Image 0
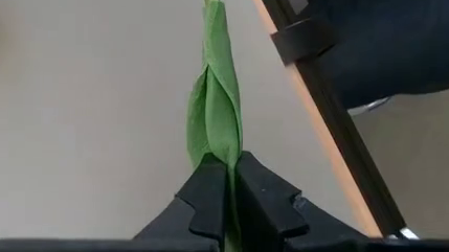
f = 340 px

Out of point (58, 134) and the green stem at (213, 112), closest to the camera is the green stem at (213, 112).
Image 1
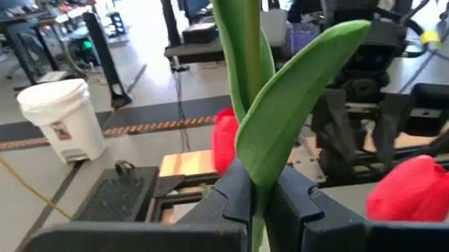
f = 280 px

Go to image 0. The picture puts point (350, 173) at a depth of 25.5 cm.
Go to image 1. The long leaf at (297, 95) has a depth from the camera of 7.4 cm.
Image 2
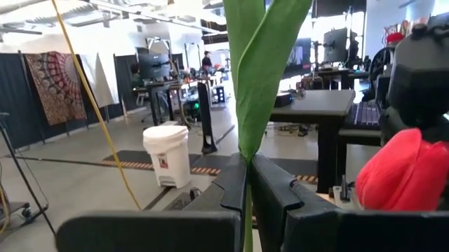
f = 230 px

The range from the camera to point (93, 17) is 475.4 cm.
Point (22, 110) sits 395.5 cm from the camera.
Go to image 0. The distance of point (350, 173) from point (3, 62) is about 25.9 cm.
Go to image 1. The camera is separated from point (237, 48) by 8.9 cm.
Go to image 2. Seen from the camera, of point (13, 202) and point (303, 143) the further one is point (303, 143).
